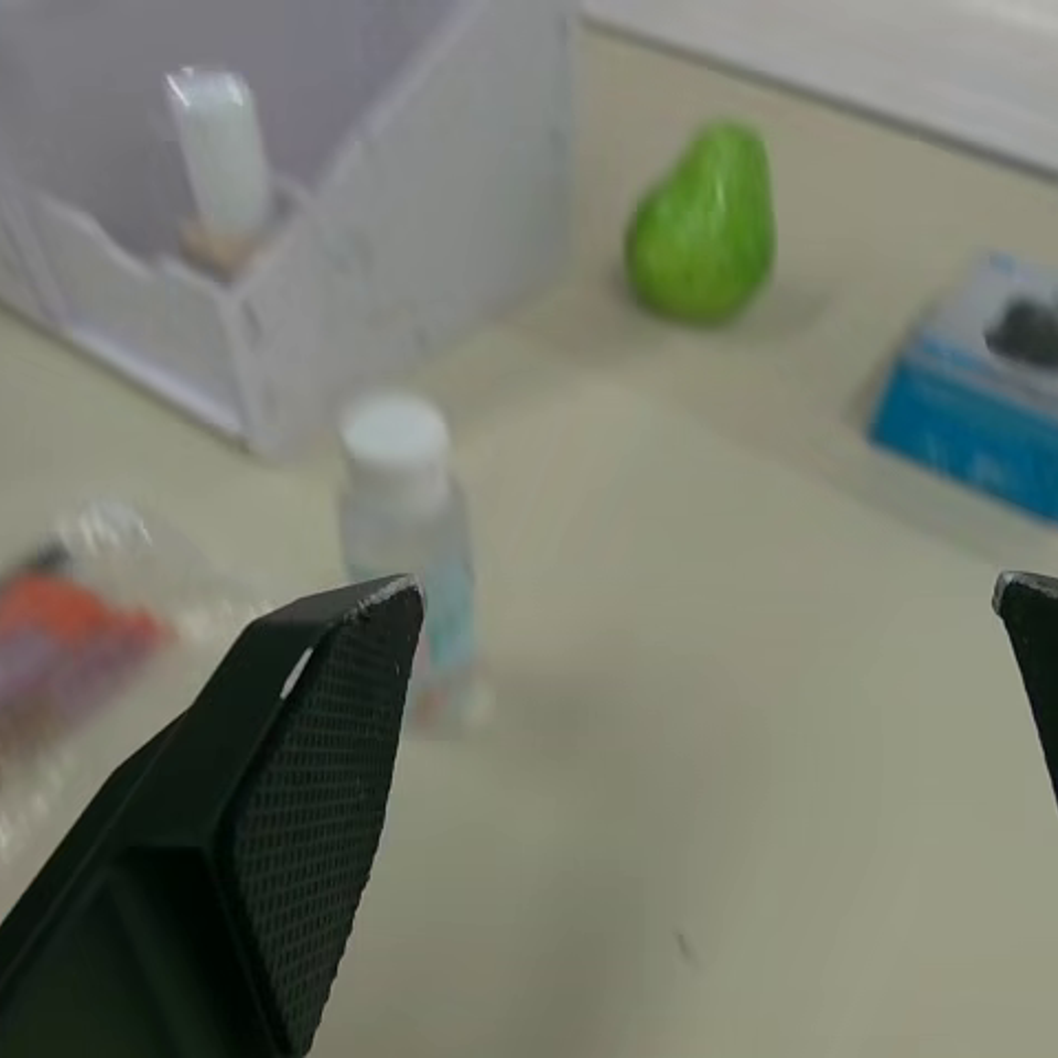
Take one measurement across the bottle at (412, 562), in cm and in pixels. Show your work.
True size ~ 2.8 cm
Edges: (349, 570), (469, 556)
Size in the image = sqrt((469 - 349)**2 + (570 - 556)**2) = 121 px
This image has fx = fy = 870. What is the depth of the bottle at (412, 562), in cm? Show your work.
Distance = focal length * true size / size in the image = 870 * 2.8 / 121 = 20.1 cm
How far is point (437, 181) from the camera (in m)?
0.318
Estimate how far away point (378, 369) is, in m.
0.340
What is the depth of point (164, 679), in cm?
24.7
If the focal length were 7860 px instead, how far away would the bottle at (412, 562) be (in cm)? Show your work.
Distance = focal length * true size / size in the image = 7860 * 2.8 / 121 = 181.9 cm
